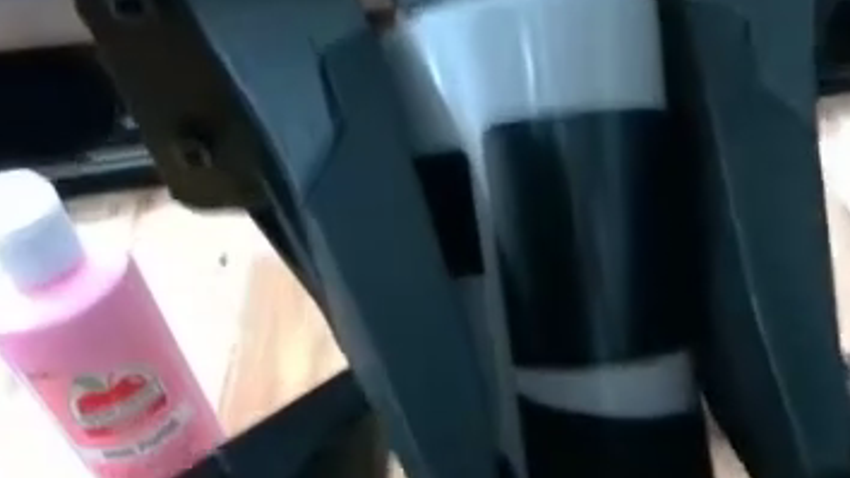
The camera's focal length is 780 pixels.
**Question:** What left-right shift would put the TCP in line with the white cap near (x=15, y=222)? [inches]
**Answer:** 6.1 inches left.

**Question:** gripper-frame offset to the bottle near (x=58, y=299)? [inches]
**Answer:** 5.8 inches left, 1.3 inches down, 4.9 inches forward.

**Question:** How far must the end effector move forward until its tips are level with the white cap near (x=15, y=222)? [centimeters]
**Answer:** 12.2 centimeters.

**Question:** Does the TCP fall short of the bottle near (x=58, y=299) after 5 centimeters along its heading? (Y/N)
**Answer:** Y.

